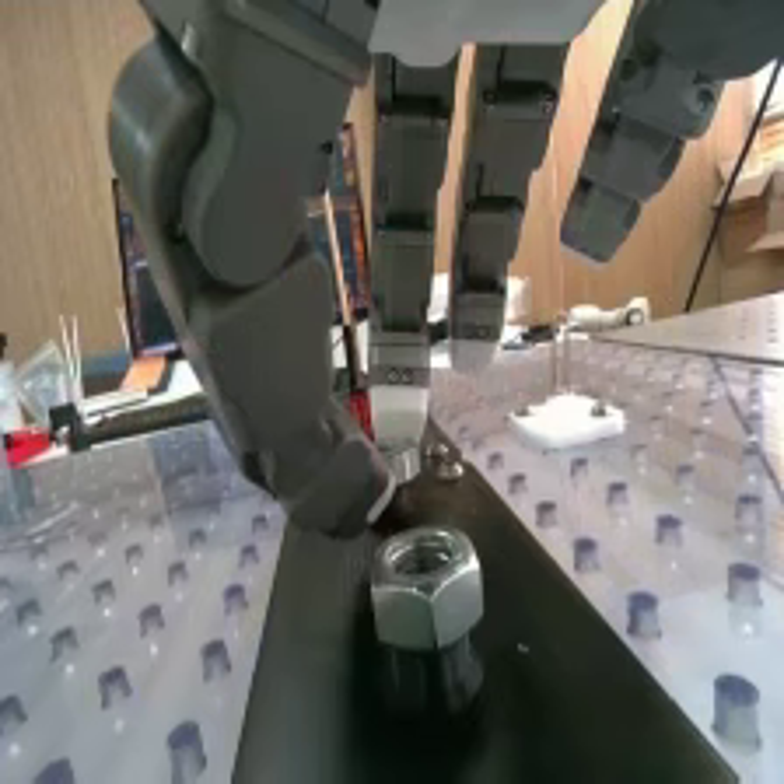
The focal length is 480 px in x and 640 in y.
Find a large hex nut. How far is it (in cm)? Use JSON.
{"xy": [425, 582], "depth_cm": 7.7}
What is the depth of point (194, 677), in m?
0.113
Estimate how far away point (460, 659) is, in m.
0.081
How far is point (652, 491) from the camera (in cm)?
15.0
